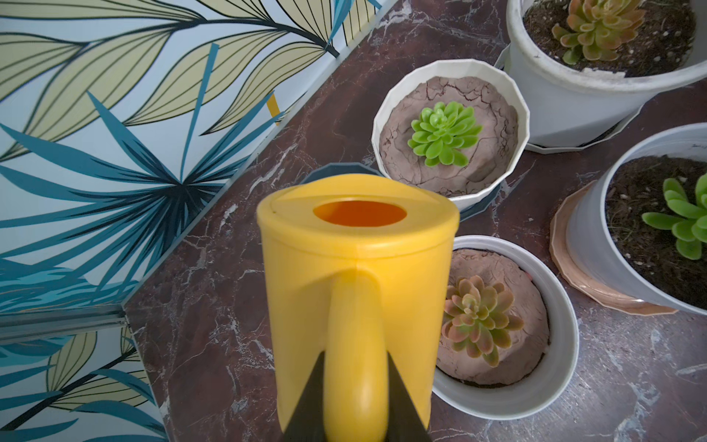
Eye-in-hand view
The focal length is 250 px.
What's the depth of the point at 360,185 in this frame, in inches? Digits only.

5.4

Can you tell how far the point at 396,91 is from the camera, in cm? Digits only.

26.0

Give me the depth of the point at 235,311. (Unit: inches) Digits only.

16.1

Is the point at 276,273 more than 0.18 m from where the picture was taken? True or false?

False

